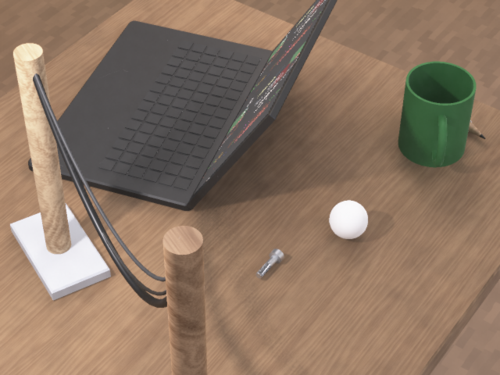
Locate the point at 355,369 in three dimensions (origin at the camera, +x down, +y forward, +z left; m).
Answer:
(0.182, 1.149, -0.105)

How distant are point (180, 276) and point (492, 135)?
662 millimetres

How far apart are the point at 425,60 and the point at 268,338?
59.12 inches

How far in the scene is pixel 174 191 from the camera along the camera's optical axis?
4.313ft

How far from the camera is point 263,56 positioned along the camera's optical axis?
4.912 ft

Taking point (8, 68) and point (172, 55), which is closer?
point (172, 55)

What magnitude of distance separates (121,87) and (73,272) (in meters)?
0.317

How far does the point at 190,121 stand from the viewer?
140.3 cm

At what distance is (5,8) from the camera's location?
2695 millimetres

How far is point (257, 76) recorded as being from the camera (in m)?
1.466

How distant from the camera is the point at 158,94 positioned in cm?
143.9

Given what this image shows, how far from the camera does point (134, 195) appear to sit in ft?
4.323

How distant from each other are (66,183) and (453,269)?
456 mm

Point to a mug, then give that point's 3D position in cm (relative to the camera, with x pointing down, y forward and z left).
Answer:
(433, 122), at (-7.5, 131.6, -21.1)

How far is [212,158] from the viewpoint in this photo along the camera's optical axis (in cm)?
135.0

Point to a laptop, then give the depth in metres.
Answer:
(180,108), 1.420 metres

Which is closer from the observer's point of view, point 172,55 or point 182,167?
point 182,167

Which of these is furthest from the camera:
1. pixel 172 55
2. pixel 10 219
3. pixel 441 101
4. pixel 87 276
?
pixel 172 55

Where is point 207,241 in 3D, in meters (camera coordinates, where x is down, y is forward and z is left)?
(0.060, 1.275, 0.047)
